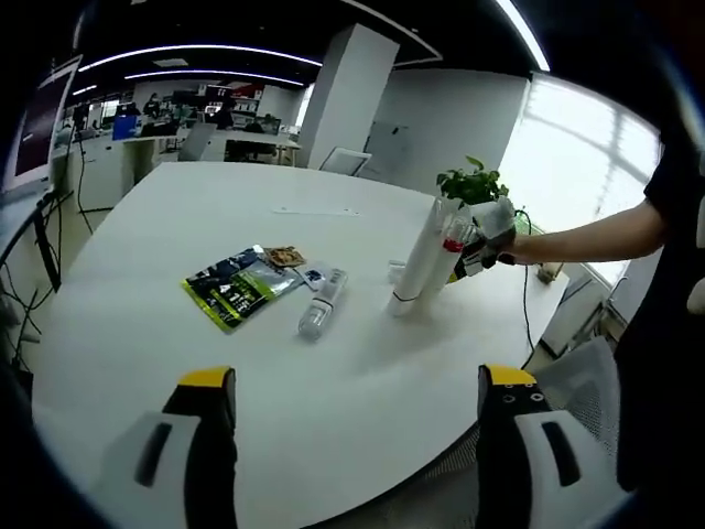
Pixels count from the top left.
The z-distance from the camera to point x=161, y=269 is 262 mm.
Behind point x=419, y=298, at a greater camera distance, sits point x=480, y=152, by 1882 mm.
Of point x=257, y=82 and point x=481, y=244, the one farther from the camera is point x=257, y=82.
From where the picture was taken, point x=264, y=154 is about 3010 mm away.
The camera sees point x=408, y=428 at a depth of 195 mm.
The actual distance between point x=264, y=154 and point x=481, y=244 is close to 3455 mm.
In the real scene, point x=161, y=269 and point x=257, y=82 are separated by 6725 mm, point to point.
